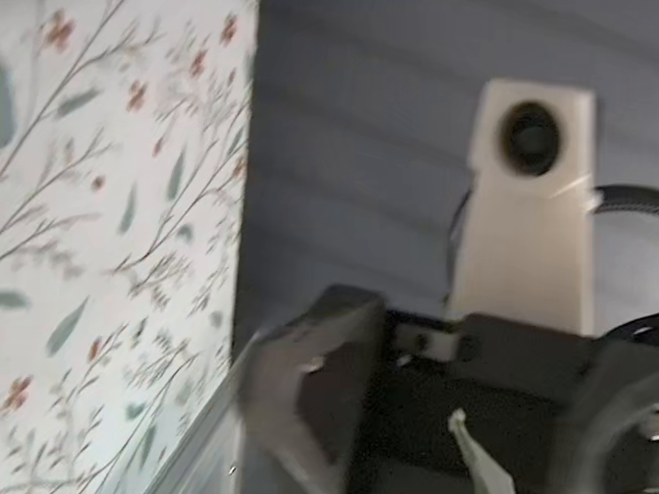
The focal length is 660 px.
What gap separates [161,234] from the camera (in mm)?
399

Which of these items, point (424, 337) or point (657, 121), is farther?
point (657, 121)

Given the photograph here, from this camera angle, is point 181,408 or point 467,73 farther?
point 181,408

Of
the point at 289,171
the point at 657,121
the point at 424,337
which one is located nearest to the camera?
the point at 424,337

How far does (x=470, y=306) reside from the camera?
0.718 ft

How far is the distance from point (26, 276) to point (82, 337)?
61mm

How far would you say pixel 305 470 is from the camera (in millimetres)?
185

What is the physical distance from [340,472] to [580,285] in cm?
9.4

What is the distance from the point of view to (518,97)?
202 mm

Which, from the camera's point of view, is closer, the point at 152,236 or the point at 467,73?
the point at 152,236

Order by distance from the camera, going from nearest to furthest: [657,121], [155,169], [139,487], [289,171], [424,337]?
[424,337], [155,169], [657,121], [139,487], [289,171]

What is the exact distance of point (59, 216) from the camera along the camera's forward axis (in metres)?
0.31

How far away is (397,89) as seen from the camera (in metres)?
0.50

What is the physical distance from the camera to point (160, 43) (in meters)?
0.34

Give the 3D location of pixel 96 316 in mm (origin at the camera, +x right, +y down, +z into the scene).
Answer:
(-109, 34, 357)

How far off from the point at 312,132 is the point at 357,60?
65mm

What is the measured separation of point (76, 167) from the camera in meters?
0.31

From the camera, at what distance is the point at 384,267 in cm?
56.3

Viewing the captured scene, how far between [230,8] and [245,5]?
19mm

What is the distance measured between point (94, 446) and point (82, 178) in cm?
15.6

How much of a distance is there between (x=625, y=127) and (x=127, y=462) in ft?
1.29

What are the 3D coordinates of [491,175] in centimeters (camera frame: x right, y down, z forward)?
(5.2, -2.1, 20.7)

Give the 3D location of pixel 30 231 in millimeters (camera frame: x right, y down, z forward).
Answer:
(-111, -4, 292)
